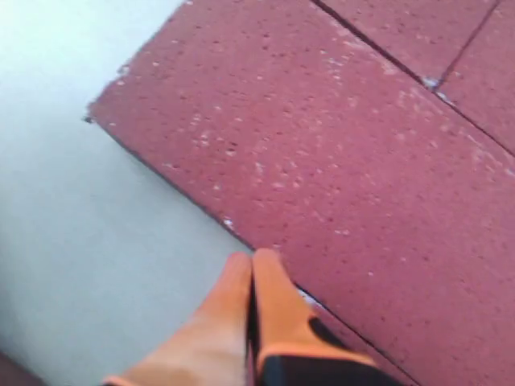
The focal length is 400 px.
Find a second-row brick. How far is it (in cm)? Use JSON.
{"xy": [339, 162], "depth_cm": 19.2}
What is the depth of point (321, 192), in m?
0.189
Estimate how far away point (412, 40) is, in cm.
20.7
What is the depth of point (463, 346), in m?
0.183
